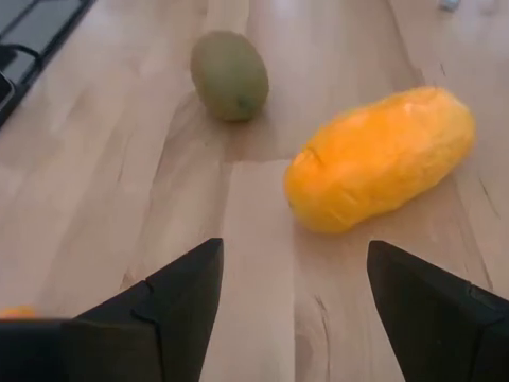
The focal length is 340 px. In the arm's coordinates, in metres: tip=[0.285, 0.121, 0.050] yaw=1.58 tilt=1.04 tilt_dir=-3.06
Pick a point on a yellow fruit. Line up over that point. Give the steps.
Yellow fruit: pixel (379, 159)
Going straight down, the gripper lands at: (311, 318)
Offset right in the picture ≈ 0.035 m
Offset up in the picture ≈ 0.053 m
Picture right, in the arm's axes = (cos(yaw), sin(yaw)) = (cos(1.58), sin(1.58)) = (-0.009, 1.000)
Picture up, in the arm's axes = (-sin(yaw), cos(yaw)) = (-1.000, -0.009)
Move = offset right · picture right + offset up · picture up = 0.035 · (-0.009, 1.000) + 0.053 · (-1.000, -0.009) = (-0.053, 0.035) m
Target = tip + move = (0.285, 0.121) + (-0.053, 0.035) = (0.232, 0.156) m
Length of the move = √((-0.053)² + 0.035²) = 0.064 m
Lined up before moving (within 0.02 m)? 0.064 ≥ 0.02, so no
